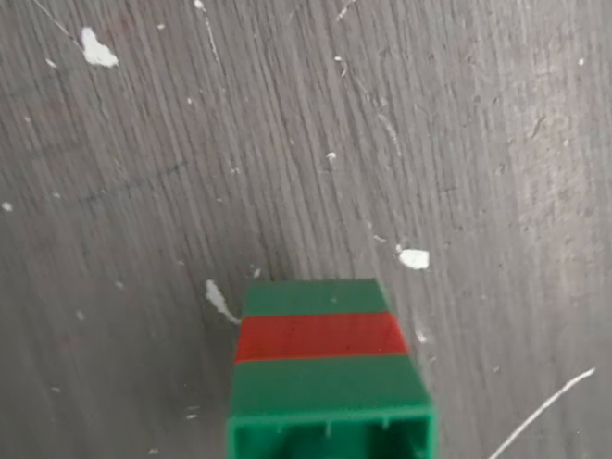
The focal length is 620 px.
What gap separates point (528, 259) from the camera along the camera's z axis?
0.630ft

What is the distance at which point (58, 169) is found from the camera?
0.590 ft

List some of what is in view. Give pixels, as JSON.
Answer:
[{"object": "green block", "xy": [328, 389]}]

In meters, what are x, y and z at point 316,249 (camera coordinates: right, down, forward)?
(0.004, 0.006, 0.188)

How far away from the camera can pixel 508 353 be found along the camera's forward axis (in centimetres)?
19.9

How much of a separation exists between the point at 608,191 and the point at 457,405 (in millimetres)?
80

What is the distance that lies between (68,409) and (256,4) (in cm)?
12.8

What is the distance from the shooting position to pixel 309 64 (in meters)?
0.176

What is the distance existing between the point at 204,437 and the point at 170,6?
0.123 meters

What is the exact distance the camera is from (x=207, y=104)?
0.177 m

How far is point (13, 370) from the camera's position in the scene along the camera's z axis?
0.193 metres

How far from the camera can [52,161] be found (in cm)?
17.9

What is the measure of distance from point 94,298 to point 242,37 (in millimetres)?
84

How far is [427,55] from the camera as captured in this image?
0.176 metres

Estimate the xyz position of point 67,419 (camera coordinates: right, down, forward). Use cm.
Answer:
(-7.4, 5.6, 19.8)
